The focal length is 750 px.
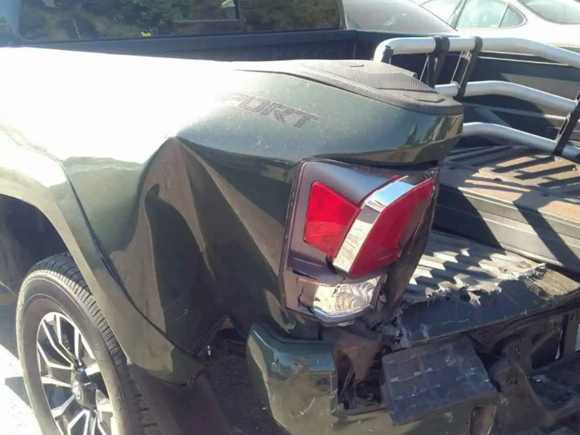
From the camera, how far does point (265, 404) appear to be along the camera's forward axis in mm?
1993

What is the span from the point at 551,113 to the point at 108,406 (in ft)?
7.35

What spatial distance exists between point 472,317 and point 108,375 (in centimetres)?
115

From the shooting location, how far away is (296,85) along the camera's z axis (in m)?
1.94

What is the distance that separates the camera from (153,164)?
1995 mm

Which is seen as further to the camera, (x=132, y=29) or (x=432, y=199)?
(x=132, y=29)

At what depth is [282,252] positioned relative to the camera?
188 cm

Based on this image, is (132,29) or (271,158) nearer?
(271,158)

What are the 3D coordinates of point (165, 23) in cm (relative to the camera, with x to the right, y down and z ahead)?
(-57, -89, 348)

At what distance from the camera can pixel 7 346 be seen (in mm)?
3997

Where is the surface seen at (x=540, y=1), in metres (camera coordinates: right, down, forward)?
(3.31, -2.86, 9.87)

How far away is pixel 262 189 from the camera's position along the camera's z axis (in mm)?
1865

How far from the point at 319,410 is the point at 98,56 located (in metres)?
1.30

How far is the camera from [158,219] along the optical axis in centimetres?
204

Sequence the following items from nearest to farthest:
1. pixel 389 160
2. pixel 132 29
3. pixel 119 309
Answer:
pixel 389 160 < pixel 119 309 < pixel 132 29

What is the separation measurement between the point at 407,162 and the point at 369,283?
324 millimetres

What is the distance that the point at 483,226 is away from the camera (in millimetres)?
2609

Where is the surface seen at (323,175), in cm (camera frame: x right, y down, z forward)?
(8, -10, 181)

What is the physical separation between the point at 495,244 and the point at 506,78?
1.18 meters

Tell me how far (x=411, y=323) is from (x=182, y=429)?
0.83m

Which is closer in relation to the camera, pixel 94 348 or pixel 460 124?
pixel 460 124

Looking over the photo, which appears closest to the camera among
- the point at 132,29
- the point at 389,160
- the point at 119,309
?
the point at 389,160

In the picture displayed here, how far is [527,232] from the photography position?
2.45 m
